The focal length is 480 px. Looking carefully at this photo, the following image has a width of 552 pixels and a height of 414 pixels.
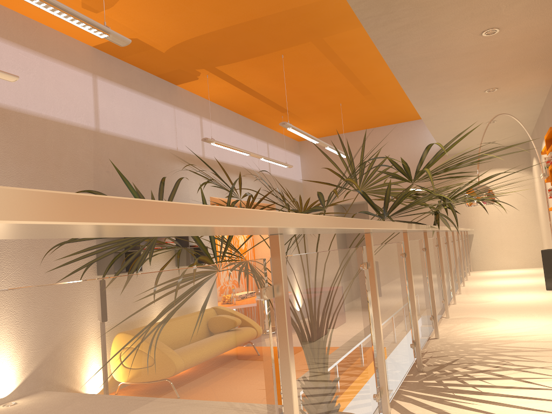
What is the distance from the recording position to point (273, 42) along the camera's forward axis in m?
6.20

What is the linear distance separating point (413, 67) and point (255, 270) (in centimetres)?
442

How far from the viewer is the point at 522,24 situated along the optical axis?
4.18m

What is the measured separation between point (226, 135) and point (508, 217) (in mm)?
6152

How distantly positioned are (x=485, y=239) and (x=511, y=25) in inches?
273

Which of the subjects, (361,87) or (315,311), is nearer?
(315,311)

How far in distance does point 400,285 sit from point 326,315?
1.36 metres

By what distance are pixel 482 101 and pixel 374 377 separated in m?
5.52

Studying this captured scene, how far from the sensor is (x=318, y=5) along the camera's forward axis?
5.35 m

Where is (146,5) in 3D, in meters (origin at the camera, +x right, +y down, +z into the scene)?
(-1.36, -2.12, 5.04)

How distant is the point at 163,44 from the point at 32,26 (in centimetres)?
148

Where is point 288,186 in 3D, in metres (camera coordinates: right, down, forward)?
(0.30, -0.47, 11.17)

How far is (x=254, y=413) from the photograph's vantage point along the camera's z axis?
107 centimetres

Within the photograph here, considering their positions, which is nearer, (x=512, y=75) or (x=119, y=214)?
(x=119, y=214)

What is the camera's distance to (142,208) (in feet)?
1.74

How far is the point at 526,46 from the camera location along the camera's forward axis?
468 cm

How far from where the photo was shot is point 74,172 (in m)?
5.40

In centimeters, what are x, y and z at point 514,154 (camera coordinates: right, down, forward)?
(503, -110, 1009)

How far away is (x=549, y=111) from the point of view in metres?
6.54

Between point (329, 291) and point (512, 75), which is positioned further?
point (512, 75)

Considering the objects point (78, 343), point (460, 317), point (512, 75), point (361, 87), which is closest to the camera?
point (78, 343)

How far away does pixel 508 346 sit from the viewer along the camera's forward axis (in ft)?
11.2

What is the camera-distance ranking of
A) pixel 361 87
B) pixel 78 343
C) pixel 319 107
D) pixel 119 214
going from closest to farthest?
pixel 119 214 < pixel 78 343 < pixel 361 87 < pixel 319 107
